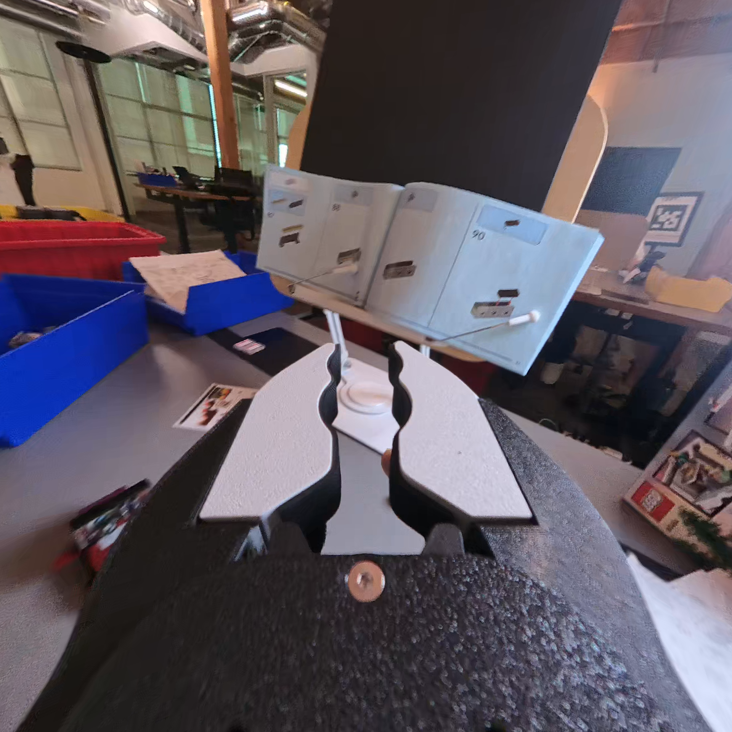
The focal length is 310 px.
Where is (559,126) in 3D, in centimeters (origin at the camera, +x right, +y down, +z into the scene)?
(15.5, -19.2, 24.6)

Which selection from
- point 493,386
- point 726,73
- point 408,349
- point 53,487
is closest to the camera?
point 408,349

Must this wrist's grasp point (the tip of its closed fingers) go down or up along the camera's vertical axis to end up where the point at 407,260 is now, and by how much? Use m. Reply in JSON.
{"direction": "up", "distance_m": 0.091}

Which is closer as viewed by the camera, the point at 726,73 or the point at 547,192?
the point at 547,192

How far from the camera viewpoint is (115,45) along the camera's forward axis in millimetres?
4497

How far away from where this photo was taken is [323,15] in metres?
3.519

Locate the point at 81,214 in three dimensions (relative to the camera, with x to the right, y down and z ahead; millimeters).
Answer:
(-895, -478, 967)

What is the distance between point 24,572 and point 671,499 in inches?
22.34

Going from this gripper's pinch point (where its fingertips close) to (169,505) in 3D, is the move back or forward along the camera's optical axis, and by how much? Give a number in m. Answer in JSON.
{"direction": "back", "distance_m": 0.079}

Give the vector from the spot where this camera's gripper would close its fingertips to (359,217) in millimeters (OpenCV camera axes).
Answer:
(-7, -155, 194)

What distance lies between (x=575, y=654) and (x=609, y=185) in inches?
61.81

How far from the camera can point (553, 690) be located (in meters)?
0.039

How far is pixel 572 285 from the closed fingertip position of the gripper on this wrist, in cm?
21.4

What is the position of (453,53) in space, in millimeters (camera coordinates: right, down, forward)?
(80, -284, 279)

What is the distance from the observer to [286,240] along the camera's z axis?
39.3 cm

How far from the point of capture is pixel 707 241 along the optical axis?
1.759 m

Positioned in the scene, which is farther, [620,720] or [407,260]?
[407,260]

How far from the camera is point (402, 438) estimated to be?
8.1 cm

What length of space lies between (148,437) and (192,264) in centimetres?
47.7

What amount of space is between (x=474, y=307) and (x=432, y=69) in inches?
9.06

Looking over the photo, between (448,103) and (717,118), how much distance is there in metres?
5.679

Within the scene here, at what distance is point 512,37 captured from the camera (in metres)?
0.256

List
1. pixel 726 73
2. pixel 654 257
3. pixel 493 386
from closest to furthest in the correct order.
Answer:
pixel 654 257
pixel 493 386
pixel 726 73

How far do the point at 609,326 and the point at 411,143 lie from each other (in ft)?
4.506

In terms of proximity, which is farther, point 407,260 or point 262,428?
point 407,260

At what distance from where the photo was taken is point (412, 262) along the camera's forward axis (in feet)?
0.939

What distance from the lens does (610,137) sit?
4274 mm
